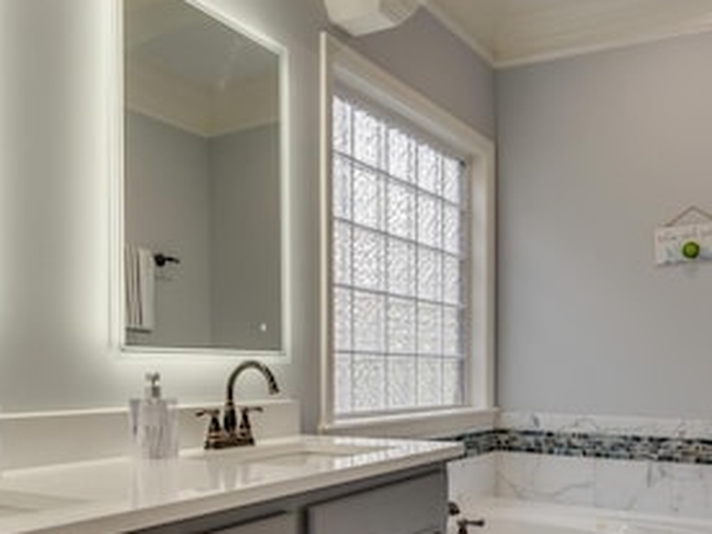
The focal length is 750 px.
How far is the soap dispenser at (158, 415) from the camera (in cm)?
169.8
